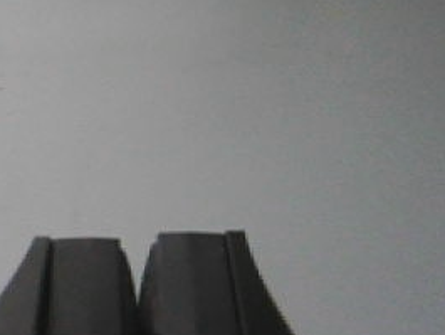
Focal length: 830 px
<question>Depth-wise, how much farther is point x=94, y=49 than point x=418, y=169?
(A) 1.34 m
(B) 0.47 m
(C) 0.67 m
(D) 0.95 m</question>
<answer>C</answer>
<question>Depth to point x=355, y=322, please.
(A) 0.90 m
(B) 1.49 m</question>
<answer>B</answer>
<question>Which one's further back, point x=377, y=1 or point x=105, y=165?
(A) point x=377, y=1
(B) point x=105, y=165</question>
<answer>A</answer>
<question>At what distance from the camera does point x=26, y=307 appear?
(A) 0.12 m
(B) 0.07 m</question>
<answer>A</answer>
